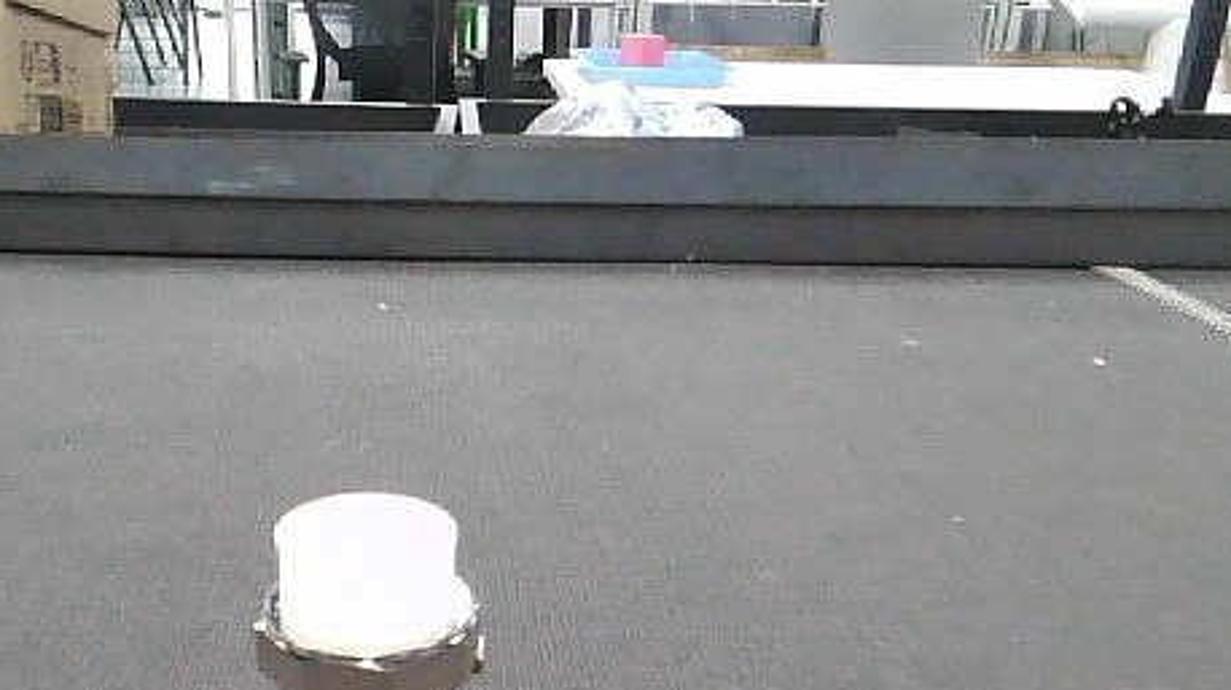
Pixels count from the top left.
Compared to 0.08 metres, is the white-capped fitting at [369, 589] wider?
no

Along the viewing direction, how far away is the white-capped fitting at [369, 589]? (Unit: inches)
roughly 10.5 inches

